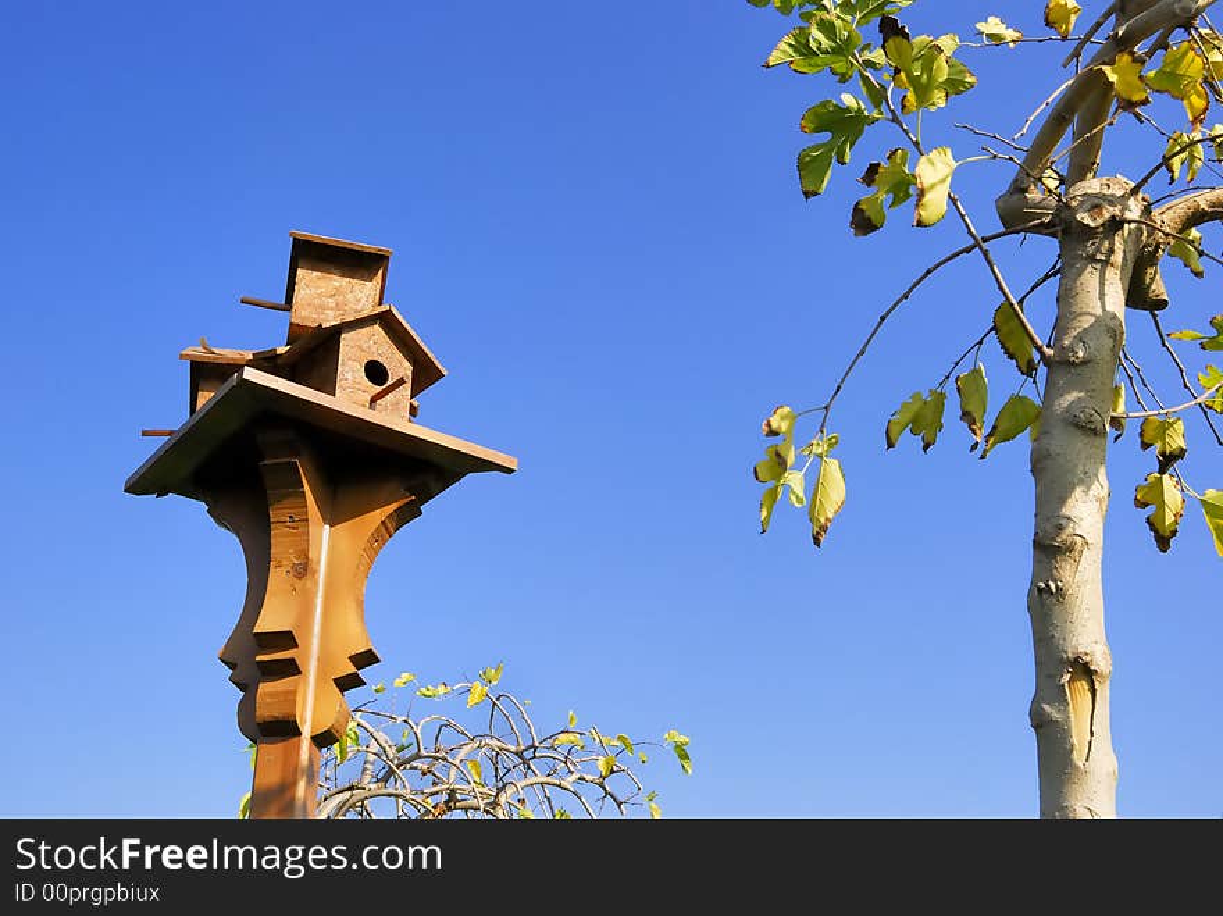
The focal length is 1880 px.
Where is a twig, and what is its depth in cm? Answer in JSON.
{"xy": [901, 300], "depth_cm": 314.2}
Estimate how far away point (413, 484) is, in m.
3.93
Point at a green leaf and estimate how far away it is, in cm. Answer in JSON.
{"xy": [837, 141], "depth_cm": 303.3}
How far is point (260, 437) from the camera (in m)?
3.81
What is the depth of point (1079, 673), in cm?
284.7
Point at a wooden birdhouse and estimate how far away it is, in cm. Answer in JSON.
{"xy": [312, 495], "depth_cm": 382.5}
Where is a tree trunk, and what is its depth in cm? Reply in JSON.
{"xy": [1077, 501], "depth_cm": 294.9}
